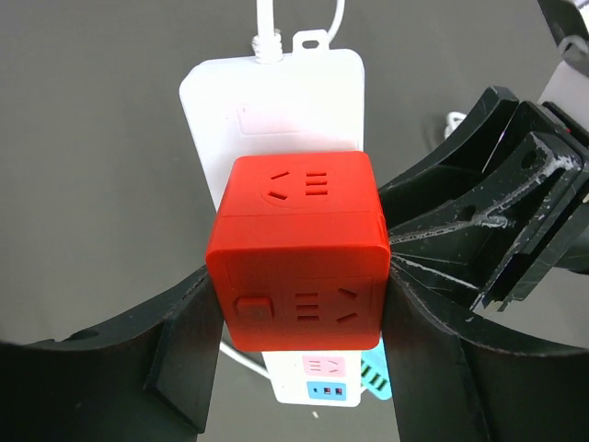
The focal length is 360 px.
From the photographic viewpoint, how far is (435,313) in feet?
0.291

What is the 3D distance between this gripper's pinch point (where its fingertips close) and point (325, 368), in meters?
0.103

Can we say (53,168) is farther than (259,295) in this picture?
Yes

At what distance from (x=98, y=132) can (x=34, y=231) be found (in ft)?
0.400

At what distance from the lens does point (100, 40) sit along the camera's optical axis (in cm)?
39.8

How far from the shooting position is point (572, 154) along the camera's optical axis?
0.137m

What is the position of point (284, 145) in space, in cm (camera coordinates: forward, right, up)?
(15.4, -0.6, 3.3)

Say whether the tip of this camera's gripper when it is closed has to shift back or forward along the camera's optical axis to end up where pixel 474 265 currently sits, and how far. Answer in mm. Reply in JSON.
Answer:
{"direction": "forward", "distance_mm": 36}

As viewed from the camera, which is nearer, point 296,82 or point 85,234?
point 296,82

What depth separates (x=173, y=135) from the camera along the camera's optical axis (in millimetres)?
399

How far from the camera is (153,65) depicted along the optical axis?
0.404 metres

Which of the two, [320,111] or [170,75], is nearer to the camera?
[320,111]

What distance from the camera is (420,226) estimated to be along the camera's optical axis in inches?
6.92

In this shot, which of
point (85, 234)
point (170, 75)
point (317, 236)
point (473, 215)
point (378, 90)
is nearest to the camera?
point (317, 236)

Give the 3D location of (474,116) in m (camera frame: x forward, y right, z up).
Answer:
(0.192, 0.094, 0.056)

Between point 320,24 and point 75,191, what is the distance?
34.4 centimetres

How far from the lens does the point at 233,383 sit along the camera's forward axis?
37.9 cm

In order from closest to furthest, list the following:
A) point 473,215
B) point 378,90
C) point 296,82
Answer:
point 296,82
point 473,215
point 378,90

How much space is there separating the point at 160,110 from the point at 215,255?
341mm

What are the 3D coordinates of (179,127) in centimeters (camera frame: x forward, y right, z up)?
(40.1, -13.4, 10.5)

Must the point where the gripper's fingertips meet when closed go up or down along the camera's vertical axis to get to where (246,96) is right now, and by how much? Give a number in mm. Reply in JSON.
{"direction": "up", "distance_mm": 68}

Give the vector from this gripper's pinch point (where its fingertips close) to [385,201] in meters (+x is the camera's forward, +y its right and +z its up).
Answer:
(0.066, 0.050, 0.031)

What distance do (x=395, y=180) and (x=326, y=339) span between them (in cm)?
11.3

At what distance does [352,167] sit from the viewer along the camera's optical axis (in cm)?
14.4

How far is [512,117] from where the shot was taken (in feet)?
0.593

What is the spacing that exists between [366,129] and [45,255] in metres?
0.378

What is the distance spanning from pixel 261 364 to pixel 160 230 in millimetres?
180
